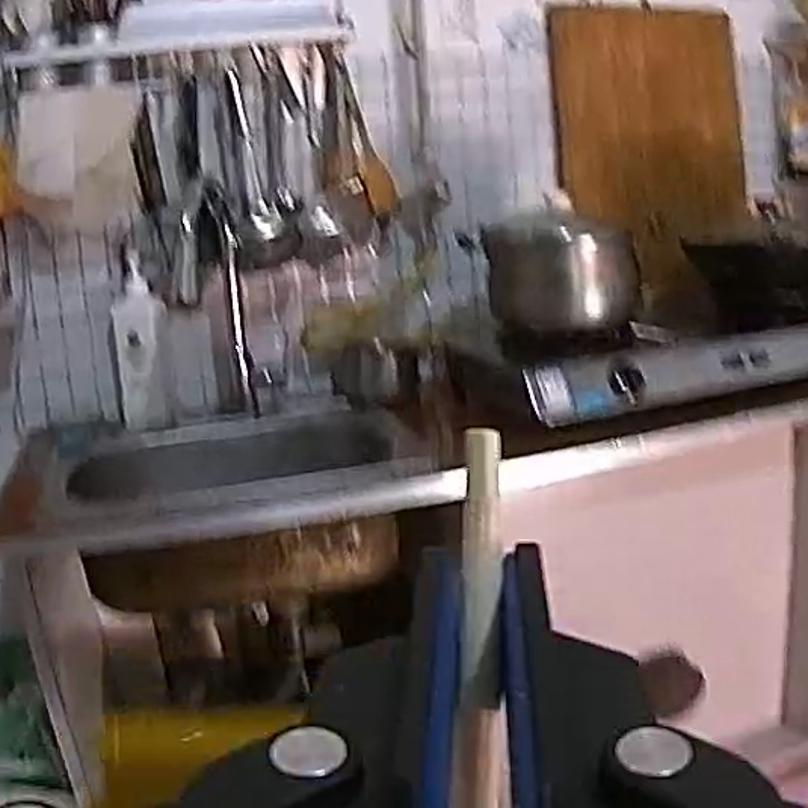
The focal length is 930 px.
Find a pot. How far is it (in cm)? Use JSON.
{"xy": [558, 274], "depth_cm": 137.7}
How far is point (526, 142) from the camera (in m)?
1.75
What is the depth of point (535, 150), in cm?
176.1
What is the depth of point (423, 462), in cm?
118.3
